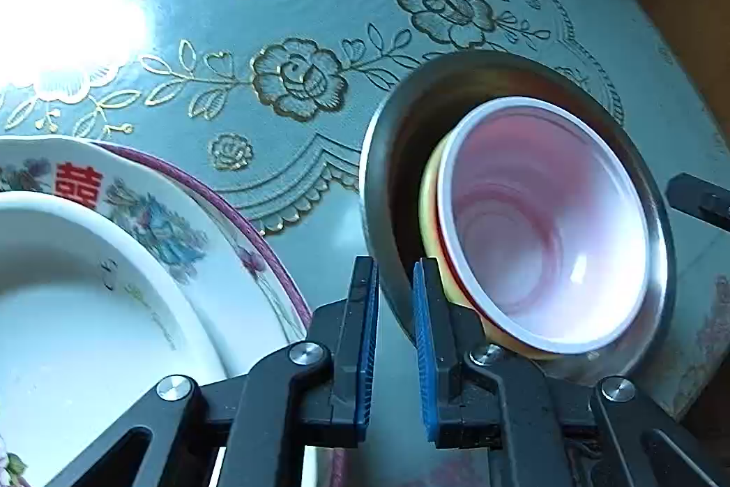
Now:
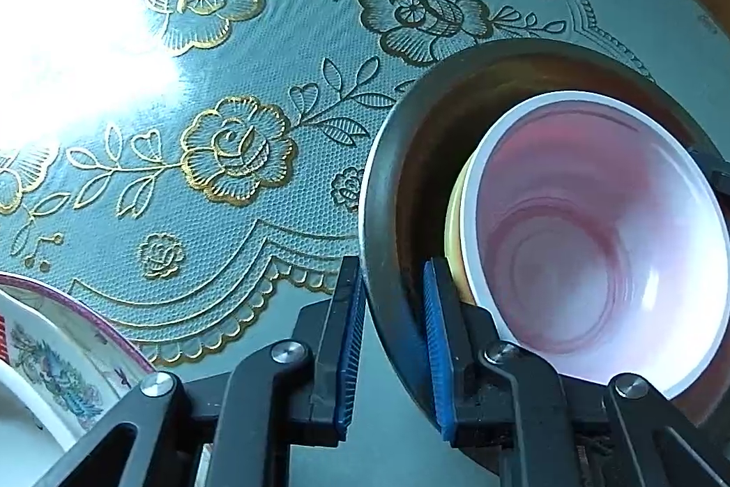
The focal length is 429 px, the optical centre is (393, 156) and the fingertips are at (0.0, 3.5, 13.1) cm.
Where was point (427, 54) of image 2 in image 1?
[446, 36]
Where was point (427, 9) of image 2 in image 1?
[446, 1]
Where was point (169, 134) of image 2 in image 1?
[239, 57]
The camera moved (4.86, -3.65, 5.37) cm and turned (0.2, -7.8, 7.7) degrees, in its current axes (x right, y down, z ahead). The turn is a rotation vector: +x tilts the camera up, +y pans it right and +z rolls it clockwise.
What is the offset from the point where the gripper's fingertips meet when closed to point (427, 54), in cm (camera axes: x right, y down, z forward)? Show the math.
Match in image 1: (446, 36)
Lens distortion: small
Without the rotation = (446, 36) rotated by (-0.2, 7.8, -7.7) degrees = (489, 25)
Shift in x = 489 - 427 = 62 px
Pixels from centre = 489 - 393 = 96 px
Depth = (focal length * move right - pixels from centre * move ahead) / shift = (429 * 4.86 - 96 * 5.37) / 62 = (2084.94 - 515.52) / 62 = 1569.42 / 62 = 25.3 cm
Right of the camera = (x - centre x) * depth / focal length = (427 - 393) * 25.3 / 429 = 2.0 cm
Down from the camera = (y - centre y) * depth / focal length = (54 - 156) * 25.3 / 429 = -6.0 cm
From the fingertips = (right, down, depth) - fingertips = (2.0, -6.0, 25.3) - (0.0, 3.5, 13.1) = (2.0, -9.5, 12.2) cm
Is that point where the fingertips would close? no
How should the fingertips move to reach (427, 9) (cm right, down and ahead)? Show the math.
Match in image 1: (446, 1)
Lens distortion: small
Without the rotation = (446, 1) rotated by (-0.2, 7.8, -7.7) degrees = (484, -11)
Shift in x = 484 - 427 = 57 px
Pixels from centre = 484 - 393 = 91 px
Depth = (focal length * move right - pixels from centre * move ahead) / shift = (429 * 4.86 - 91 * 5.37) / 57 = (2084.94 - 488.67) / 57 = 1596.27 / 57 = 28.0 cm
Right of the camera: about 2.3 cm
Down from the camera: about -10.0 cm
From the fingertips = (right, down, depth) - fingertips = (2.3, -10.0, 28.0) - (0.0, 3.5, 13.1) = (2.3, -13.5, 14.9) cm
Is that point where the fingertips would close? no
